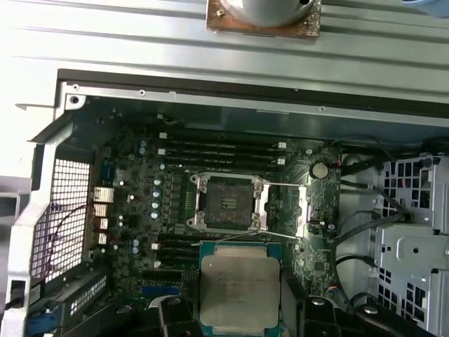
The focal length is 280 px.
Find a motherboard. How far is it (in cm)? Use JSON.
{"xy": [189, 186], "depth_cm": 35.4}
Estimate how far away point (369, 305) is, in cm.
10.9
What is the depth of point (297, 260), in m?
0.35
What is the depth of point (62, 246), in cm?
26.3
